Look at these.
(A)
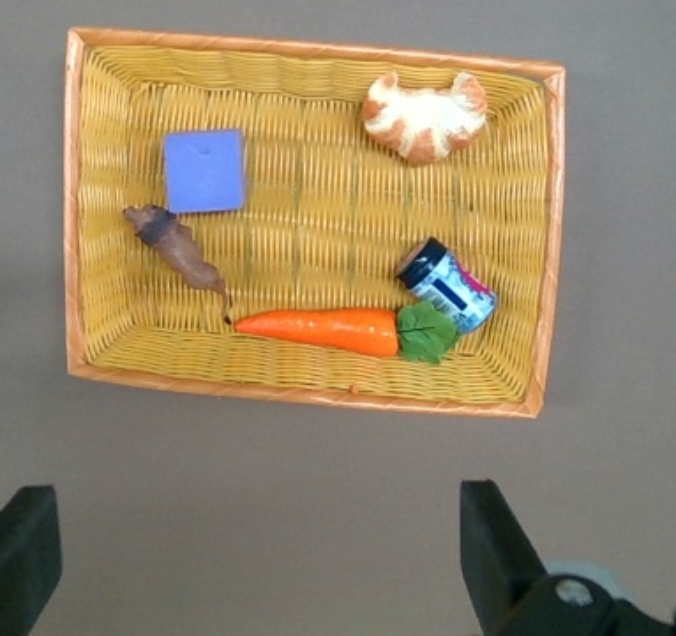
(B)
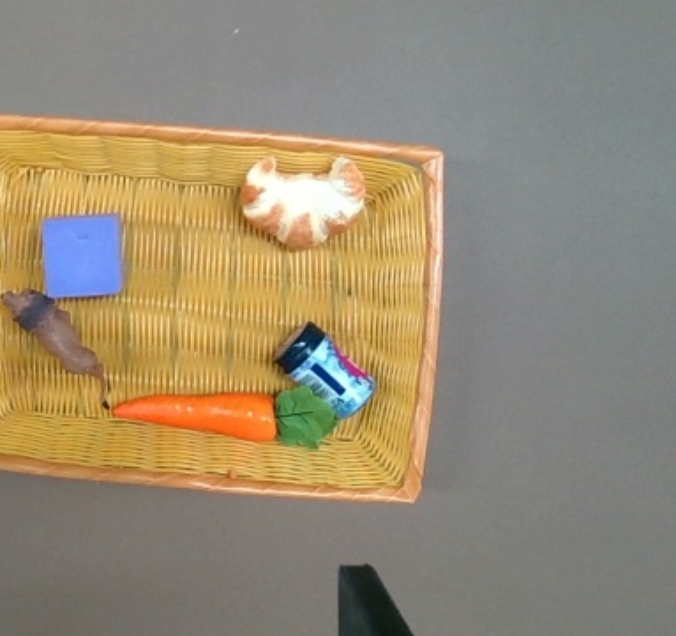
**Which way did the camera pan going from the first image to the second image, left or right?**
right

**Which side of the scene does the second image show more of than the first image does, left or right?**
right

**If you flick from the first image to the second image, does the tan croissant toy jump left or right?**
left

